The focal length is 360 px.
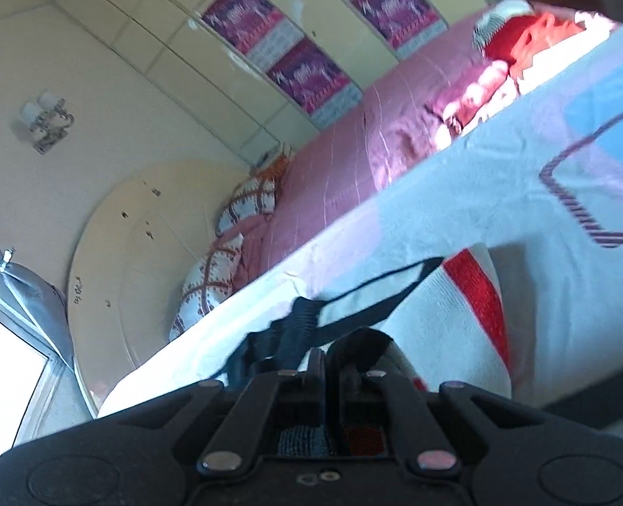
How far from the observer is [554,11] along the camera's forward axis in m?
0.777

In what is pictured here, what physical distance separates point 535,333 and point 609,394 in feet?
0.184

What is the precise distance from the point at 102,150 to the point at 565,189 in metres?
2.131

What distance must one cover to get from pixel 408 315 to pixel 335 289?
0.389ft

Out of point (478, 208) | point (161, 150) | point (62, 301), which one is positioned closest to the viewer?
point (478, 208)

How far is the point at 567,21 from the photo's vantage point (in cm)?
70.0

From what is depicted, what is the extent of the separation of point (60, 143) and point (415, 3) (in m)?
2.283

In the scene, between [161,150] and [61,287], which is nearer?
[61,287]

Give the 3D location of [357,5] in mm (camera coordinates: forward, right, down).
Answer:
(1967, 270, -1617)

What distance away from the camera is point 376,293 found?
29.1 centimetres

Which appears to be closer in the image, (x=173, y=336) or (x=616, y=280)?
(x=616, y=280)

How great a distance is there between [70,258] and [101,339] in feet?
1.358

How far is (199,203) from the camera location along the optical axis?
2043mm

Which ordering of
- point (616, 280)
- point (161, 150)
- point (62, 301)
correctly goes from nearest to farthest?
point (616, 280) < point (62, 301) < point (161, 150)

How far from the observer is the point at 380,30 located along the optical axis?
206.6 cm

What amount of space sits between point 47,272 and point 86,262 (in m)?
0.190

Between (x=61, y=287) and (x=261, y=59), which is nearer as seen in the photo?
(x=61, y=287)

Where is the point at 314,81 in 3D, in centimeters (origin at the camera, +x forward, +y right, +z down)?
(232.8, 0.9, -118.4)

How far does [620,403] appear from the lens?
107 millimetres

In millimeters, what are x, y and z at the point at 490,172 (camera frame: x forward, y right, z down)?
(268, 144, -68)

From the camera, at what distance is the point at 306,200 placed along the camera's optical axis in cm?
147.3

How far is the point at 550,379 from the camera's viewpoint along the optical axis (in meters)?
0.142

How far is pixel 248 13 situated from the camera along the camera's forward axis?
6.675ft
